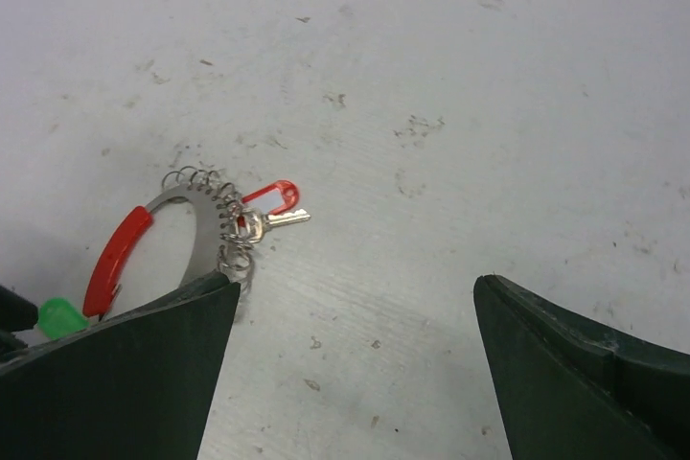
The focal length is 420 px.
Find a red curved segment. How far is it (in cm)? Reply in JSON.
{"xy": [101, 291], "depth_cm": 27.5}
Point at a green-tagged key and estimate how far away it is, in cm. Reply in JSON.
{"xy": [61, 320], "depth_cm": 27.4}
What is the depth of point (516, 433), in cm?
11.2
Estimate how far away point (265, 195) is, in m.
0.297
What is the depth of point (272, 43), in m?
0.355
